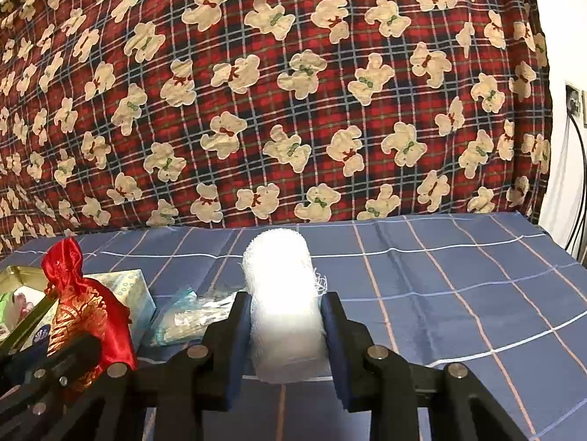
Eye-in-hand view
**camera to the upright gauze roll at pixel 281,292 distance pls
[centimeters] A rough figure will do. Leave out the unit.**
11

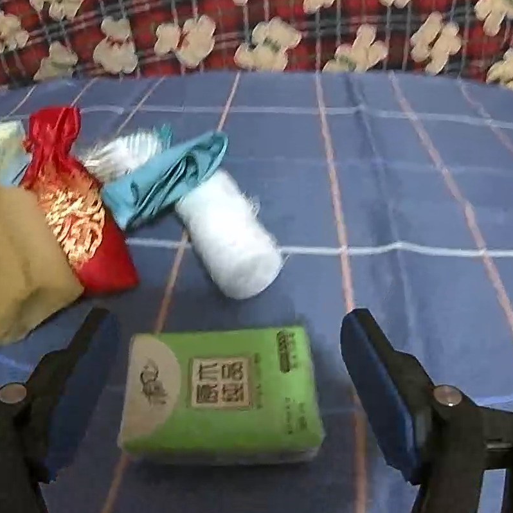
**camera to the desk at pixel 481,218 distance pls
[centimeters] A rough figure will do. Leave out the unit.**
22

